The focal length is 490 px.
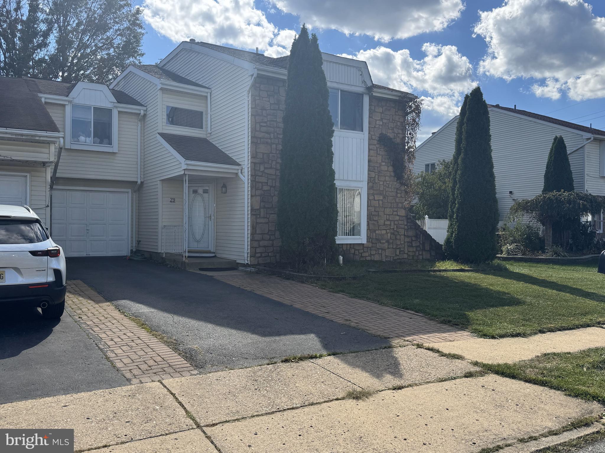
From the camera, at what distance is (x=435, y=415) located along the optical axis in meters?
4.07

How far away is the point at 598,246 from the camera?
69.3 ft

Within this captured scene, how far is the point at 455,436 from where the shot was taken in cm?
371

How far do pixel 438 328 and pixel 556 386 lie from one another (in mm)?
2591

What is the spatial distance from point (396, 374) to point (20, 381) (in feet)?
11.9

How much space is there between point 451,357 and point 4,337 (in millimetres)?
5438

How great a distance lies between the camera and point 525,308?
347 inches

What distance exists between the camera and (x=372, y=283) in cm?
1111

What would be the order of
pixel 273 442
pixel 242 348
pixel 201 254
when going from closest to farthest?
pixel 273 442
pixel 242 348
pixel 201 254

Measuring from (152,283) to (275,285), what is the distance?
2675 millimetres

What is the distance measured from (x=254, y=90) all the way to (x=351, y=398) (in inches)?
428

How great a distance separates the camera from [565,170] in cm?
2205

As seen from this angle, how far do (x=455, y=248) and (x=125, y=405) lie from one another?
44.6 ft

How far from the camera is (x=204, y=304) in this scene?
8531 millimetres

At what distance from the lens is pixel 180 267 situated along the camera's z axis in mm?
13797

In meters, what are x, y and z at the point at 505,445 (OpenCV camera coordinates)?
(1.50, 1.62, 3.62)

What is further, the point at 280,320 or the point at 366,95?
the point at 366,95

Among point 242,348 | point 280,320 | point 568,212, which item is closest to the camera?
point 242,348

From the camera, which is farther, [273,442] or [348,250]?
[348,250]

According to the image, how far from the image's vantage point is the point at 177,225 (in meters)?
15.5

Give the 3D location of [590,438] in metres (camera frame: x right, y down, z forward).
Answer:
(2.21, 1.63, 3.77)

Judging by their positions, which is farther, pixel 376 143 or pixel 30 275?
pixel 376 143

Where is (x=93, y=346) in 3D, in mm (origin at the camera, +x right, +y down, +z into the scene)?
(-2469, 1420, 5777)
